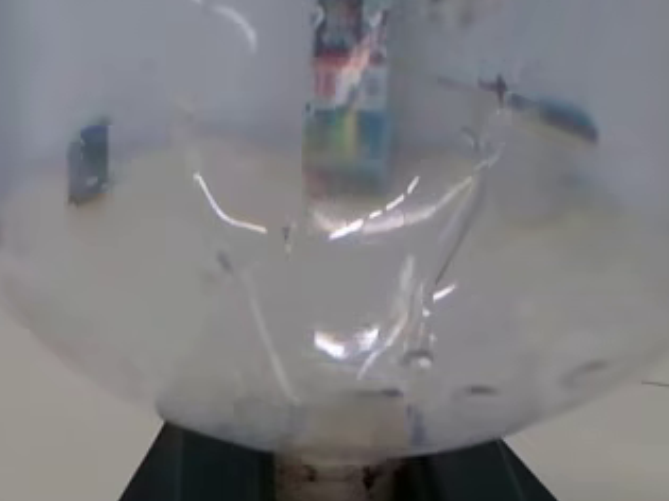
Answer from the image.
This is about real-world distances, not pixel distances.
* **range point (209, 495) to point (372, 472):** 1.5 cm.
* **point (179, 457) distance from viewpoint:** 6.7 cm.
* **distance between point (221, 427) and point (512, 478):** 2.5 cm.
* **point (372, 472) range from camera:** 7.3 cm.
